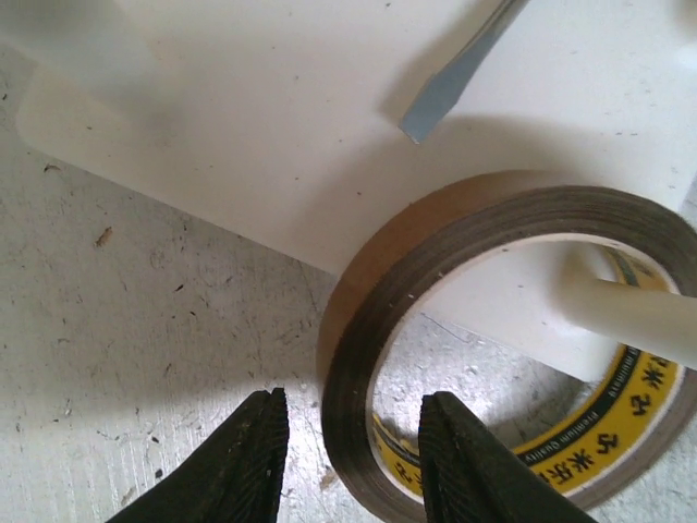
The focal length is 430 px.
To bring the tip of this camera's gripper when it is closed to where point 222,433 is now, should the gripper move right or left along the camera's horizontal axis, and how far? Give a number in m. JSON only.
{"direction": "left", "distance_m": 0.023}

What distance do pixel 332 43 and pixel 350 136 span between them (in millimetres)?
21

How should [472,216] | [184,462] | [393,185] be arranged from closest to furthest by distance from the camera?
1. [184,462]
2. [472,216]
3. [393,185]

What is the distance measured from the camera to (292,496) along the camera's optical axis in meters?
0.12

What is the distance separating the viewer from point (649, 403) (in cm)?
11.1

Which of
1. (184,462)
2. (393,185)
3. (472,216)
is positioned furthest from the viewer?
(393,185)

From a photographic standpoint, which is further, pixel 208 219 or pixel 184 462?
pixel 208 219

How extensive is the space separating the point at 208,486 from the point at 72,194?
0.08m

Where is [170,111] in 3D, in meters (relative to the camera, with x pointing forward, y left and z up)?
(0.093, 0.041, 0.034)

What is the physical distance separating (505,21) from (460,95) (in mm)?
22

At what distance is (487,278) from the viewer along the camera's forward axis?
0.11 m

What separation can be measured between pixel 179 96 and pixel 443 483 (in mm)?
98

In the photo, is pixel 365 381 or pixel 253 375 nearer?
pixel 365 381

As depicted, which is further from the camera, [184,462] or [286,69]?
[286,69]

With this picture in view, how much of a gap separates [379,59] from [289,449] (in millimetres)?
106

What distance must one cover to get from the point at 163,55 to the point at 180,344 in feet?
0.23

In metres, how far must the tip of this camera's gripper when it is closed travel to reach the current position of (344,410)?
0.004

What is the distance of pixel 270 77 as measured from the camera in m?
0.10

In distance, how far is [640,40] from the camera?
11.1 centimetres

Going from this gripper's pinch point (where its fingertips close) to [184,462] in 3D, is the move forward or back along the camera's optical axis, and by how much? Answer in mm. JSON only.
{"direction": "back", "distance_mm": 34}

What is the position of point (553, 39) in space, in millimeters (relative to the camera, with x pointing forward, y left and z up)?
(106, -50, 58)

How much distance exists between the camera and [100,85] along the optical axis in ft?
0.29

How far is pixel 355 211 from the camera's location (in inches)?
4.05

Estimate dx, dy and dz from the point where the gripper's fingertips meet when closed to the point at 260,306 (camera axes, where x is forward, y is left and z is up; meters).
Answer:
(0.018, 0.026, 0.023)

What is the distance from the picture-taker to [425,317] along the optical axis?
12.4 centimetres

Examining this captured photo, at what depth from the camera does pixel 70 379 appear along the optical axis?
10.6 cm

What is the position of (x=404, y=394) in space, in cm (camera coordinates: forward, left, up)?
(12.5, -1.4, -3.8)
